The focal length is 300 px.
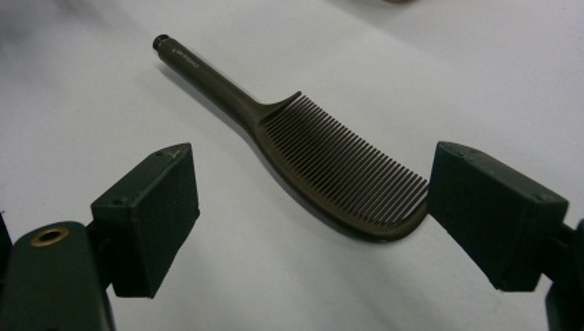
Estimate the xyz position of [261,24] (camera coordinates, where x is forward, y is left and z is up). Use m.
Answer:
(0.250, 0.025, 0.118)

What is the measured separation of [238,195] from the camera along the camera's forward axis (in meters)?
0.17

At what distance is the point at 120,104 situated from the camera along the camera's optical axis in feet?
0.72

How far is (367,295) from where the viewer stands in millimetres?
134

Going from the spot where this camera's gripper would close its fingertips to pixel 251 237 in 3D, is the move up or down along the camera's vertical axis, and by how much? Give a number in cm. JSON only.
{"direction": "down", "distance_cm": 3.1}

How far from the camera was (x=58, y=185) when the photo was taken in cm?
18.8

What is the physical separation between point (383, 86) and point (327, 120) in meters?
0.05

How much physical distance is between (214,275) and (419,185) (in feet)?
0.38

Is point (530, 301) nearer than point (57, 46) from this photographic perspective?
Yes

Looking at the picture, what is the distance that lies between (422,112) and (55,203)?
23.1 centimetres

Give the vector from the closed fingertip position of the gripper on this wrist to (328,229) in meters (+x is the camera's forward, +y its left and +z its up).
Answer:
(0.040, -0.010, -0.026)

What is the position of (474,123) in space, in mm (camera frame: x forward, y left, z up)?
(176, -108, 25)

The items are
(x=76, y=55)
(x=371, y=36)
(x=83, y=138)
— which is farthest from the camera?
(x=76, y=55)

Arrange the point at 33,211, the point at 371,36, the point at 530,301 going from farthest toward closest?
1. the point at 371,36
2. the point at 33,211
3. the point at 530,301

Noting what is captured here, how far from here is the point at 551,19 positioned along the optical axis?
213 mm

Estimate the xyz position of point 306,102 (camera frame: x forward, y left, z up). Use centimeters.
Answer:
(19.3, -1.0, 4.0)

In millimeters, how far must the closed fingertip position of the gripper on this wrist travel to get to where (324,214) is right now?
46

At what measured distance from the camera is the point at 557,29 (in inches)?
8.17

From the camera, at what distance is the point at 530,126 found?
170mm

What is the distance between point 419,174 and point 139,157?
169 millimetres

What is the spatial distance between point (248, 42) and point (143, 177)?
0.19 meters

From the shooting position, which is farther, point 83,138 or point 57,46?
point 57,46

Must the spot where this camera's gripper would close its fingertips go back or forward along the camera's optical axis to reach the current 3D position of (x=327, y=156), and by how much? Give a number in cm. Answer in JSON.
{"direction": "forward", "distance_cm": 5.7}

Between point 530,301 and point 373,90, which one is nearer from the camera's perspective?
point 530,301

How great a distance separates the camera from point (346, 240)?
0.487ft

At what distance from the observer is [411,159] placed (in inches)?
6.61
